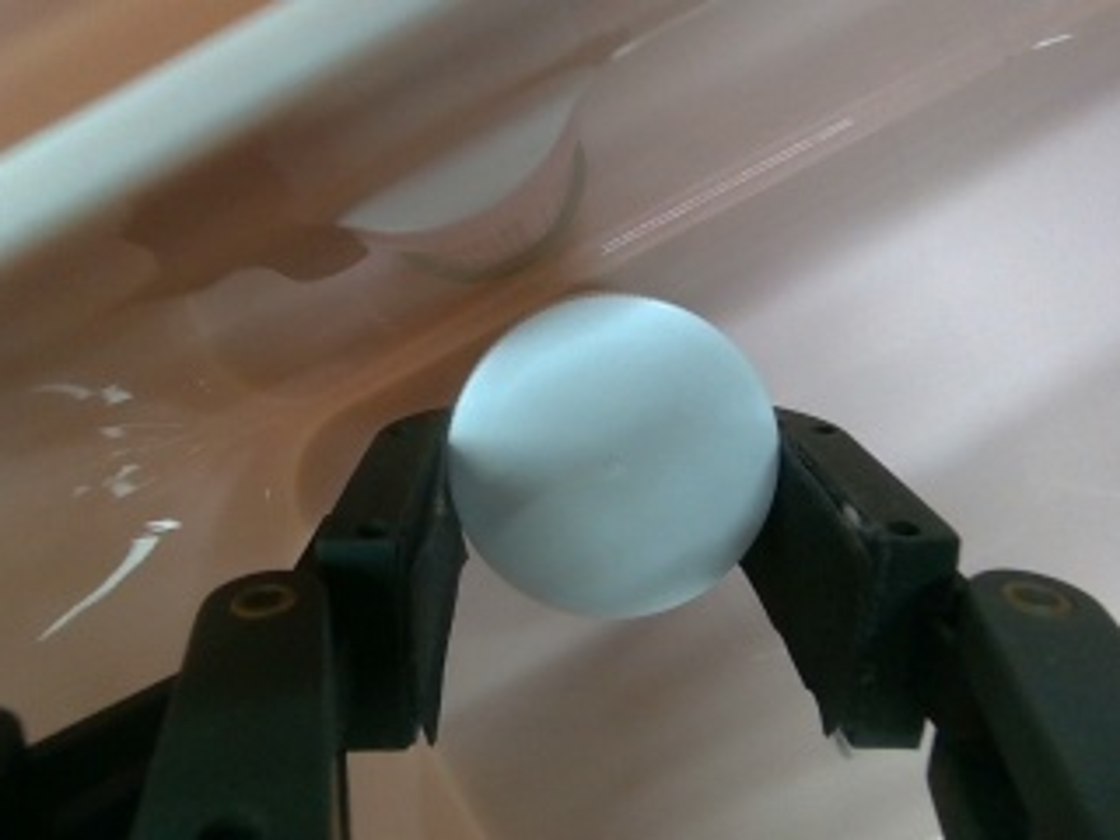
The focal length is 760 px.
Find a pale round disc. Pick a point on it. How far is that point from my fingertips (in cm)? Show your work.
Where the fingertips would meet: at (597, 470), depth ≈ 11.4 cm
Pale round disc: at (610, 425), depth ≈ 9.0 cm
Forward = object depth − fingertip depth = 9.0 − 11.4 = -2.4 cm
Right of the fingertips ≈ 0.0 cm
Down from the fingertips ≈ -0.7 cm
Straight-line distance = √(forward² + right² + down²) = √((-2.4)² + 0.0² + (-0.7)²) = 2.5 cm
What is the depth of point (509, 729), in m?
0.16
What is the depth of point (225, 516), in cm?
15.5
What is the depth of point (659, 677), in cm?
16.2
